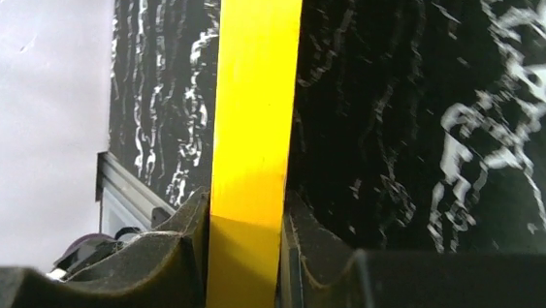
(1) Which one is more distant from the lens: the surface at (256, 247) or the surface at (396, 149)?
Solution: surface at (396, 149)
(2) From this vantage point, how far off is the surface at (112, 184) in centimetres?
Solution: 71.8
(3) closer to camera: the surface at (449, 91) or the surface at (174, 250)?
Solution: surface at (174, 250)
